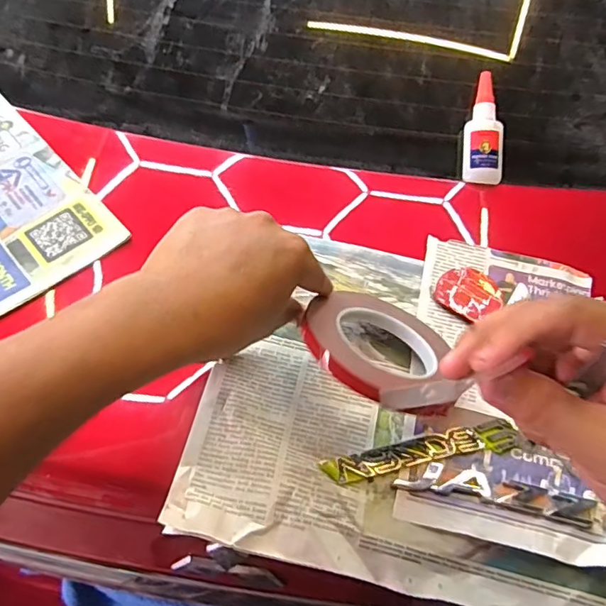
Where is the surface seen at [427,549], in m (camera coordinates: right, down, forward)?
(0.081, 0.161, 0.343)

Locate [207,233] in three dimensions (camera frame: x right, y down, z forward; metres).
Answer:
(-0.058, -0.042, 0.319)

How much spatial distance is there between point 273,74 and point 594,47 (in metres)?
0.361

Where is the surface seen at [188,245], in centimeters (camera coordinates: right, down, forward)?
(-6.9, -3.5, 31.5)

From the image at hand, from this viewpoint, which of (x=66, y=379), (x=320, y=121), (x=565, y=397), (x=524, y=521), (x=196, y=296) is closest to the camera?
(x=565, y=397)

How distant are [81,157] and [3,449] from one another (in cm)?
35.8

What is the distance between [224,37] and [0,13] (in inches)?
10.36

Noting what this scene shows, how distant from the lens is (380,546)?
34.0 cm

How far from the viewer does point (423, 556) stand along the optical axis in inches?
13.39

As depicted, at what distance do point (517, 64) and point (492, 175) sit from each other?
140 mm

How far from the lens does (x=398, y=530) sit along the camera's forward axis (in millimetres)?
347

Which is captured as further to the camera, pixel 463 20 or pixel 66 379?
pixel 463 20

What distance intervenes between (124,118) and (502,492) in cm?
50.4

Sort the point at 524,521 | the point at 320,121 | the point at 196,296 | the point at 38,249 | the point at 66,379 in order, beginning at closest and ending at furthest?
the point at 66,379 < the point at 196,296 < the point at 524,521 < the point at 38,249 < the point at 320,121

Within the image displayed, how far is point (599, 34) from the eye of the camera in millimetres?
591

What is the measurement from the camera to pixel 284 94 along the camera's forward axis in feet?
1.834

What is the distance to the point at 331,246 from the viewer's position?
1.586 ft

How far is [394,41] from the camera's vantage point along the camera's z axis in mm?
572

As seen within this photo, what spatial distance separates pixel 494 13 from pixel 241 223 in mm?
445

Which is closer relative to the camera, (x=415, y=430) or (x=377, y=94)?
(x=415, y=430)

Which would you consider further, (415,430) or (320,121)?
(320,121)

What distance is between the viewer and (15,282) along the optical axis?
1.466ft

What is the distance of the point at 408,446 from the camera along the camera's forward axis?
1.248ft
